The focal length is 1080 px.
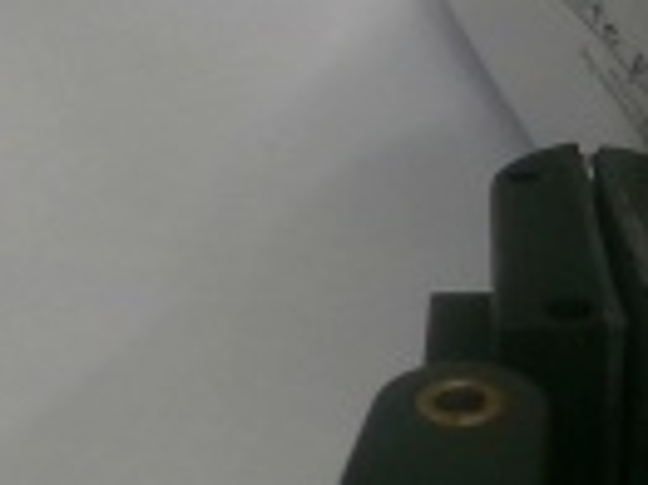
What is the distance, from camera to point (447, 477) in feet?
0.224

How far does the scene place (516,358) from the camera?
83 mm

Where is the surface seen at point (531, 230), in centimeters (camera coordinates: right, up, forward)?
(1.9, 0.1, 9.6)

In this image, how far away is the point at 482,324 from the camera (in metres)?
0.091

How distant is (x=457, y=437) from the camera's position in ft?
0.238

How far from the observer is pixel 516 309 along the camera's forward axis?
0.084 m

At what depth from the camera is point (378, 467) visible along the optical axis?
70mm

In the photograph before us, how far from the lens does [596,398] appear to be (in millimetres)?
81

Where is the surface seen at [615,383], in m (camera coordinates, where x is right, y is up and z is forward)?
(0.023, -0.011, 0.082)

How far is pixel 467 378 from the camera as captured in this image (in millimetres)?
79

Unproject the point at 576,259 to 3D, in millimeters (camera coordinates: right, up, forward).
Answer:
(22, -1, 90)

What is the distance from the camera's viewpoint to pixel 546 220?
0.097 m
